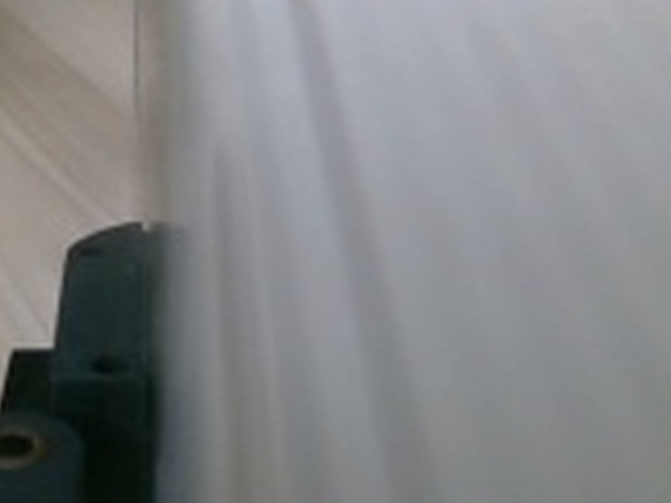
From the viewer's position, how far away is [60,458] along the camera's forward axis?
0.065 meters

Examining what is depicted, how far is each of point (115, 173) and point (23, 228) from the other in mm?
26

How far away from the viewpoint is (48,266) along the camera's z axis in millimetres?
194

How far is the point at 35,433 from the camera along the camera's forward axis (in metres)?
0.068

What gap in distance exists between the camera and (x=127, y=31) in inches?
9.74

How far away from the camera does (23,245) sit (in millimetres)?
198

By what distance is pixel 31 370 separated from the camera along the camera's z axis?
0.084 meters

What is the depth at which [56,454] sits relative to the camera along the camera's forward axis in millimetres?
66

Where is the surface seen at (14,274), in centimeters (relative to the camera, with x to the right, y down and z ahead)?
(-7.1, 0.5, 19.3)

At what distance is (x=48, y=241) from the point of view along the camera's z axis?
19.8cm

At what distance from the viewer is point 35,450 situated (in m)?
0.066

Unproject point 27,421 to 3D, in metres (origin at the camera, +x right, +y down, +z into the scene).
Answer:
(-0.024, 0.014, 0.070)

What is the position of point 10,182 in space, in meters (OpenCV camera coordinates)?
(-0.078, -0.017, 0.210)
